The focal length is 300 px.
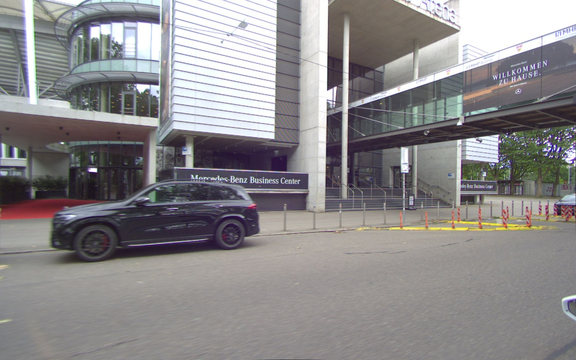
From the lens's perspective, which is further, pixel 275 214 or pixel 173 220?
pixel 275 214

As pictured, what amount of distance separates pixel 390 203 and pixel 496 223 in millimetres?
9245

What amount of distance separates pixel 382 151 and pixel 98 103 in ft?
87.0

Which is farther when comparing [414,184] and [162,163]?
[414,184]

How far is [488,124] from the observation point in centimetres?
1747

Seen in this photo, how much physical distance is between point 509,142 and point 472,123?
158ft

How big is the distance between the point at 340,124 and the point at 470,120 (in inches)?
324

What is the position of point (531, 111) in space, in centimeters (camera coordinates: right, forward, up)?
(1169, 1430, 329)

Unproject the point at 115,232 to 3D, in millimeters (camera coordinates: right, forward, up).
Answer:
(-3927, 6659, -1086)

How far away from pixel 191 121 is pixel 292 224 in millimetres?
7546

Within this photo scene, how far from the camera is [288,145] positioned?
2022 cm

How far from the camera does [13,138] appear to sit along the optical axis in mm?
20354

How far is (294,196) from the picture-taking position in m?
18.9

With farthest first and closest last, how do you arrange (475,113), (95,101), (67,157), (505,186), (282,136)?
(505,186) → (67,157) → (95,101) → (282,136) → (475,113)

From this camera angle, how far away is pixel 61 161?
28623 millimetres

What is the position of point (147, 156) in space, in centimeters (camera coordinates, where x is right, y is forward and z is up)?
(-724, 1500, 124)

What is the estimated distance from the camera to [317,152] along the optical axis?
18209 millimetres

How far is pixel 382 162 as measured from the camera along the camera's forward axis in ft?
106

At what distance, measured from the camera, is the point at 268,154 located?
934 inches

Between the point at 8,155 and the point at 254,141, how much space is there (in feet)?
168

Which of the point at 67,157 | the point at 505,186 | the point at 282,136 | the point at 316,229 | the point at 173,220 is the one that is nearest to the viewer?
the point at 173,220

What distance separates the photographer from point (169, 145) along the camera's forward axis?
71.3 feet

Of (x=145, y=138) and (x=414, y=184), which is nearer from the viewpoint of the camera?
(x=145, y=138)
